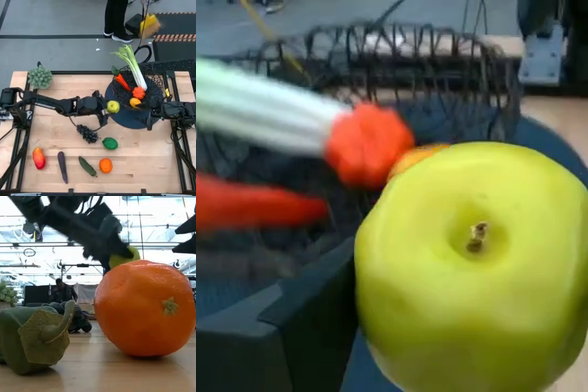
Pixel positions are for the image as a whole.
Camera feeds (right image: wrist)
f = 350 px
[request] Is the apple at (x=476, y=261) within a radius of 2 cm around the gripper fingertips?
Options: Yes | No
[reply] No
